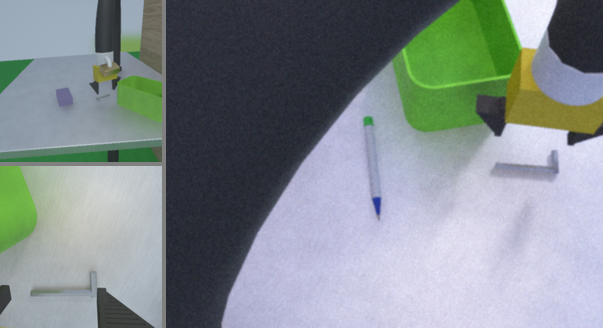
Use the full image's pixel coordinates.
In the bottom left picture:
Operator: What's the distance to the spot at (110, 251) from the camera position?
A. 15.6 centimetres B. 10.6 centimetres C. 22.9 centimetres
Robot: A
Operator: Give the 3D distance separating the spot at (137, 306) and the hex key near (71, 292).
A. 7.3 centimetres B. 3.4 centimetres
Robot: A
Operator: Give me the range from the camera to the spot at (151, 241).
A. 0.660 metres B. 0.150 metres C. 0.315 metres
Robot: B
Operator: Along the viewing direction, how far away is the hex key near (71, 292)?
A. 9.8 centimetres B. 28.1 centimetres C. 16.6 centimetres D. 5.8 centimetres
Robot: C
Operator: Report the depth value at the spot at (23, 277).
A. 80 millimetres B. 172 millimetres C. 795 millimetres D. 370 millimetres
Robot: B
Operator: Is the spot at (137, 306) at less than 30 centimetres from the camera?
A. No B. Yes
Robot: B
